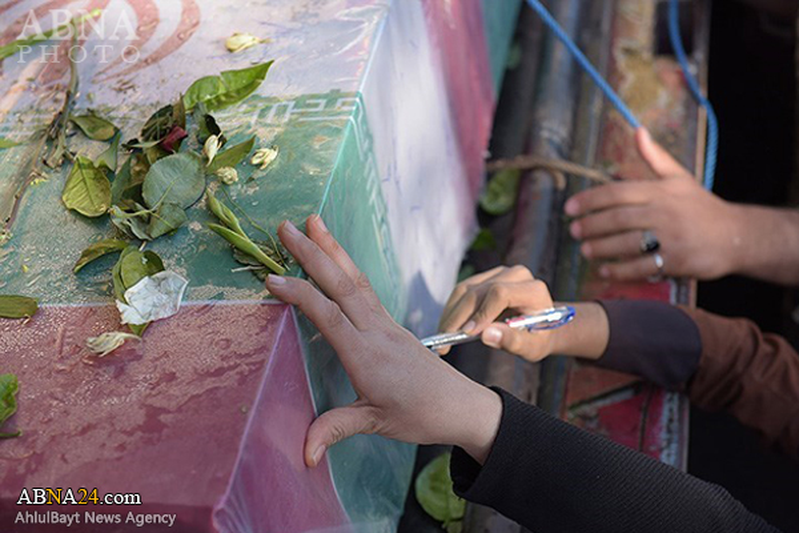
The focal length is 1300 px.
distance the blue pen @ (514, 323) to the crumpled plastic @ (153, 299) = 322 mm
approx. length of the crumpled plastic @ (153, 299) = 48 mm
